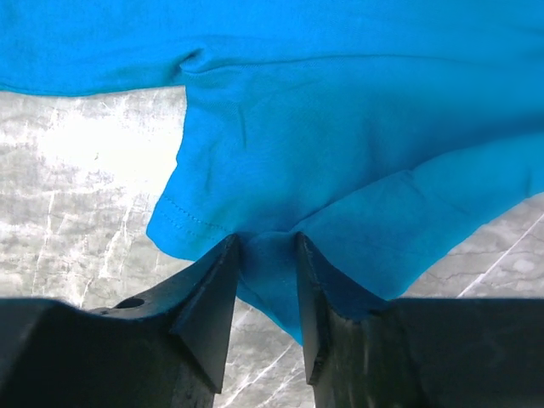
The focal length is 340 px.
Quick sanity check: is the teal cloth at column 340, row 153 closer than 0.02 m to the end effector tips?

no

